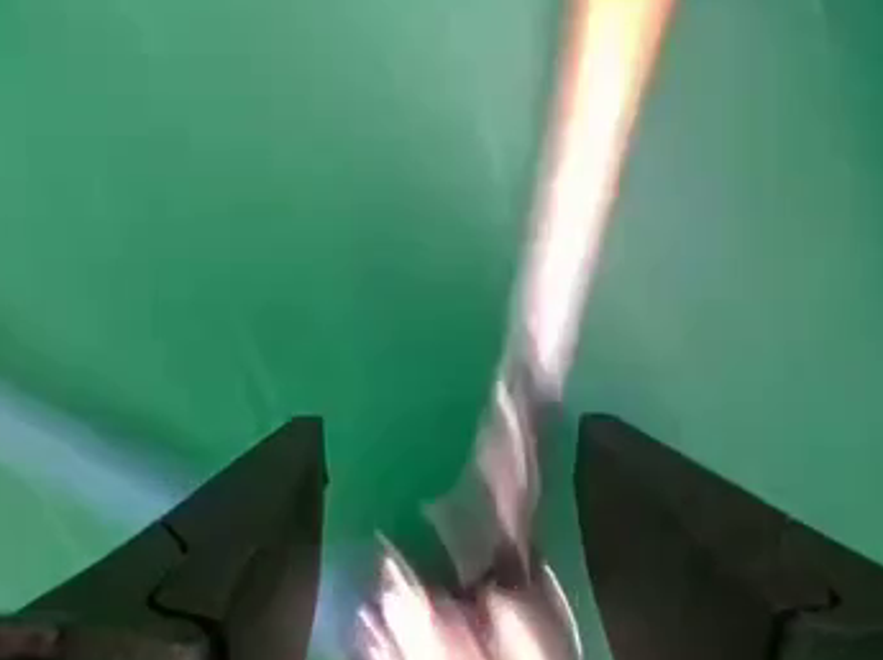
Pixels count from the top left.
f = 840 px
| fingertip move to the blurred orange-handled spoon @ (546, 282) | 0.7 in right, 0.6 in up and 1.0 in forward |
